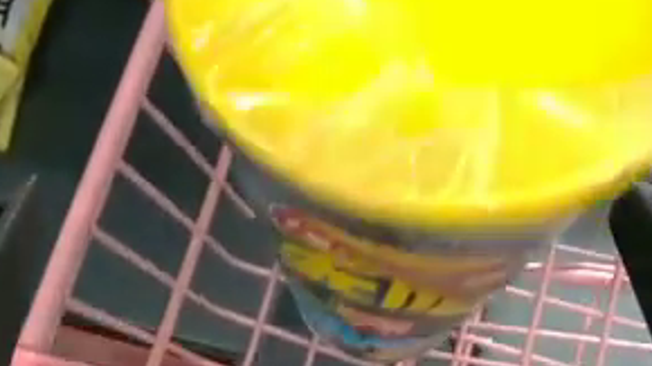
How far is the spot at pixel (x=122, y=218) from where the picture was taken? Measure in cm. About 45.1cm from the camera.
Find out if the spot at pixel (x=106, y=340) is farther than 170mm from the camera Yes
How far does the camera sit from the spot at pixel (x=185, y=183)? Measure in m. The spot at pixel (x=185, y=183) sits about 0.449m away.
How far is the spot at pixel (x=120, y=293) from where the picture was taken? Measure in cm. Roughly 43.3cm.
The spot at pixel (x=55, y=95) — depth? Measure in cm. Roughly 49.8cm from the viewpoint.
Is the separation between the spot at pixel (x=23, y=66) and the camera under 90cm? Yes
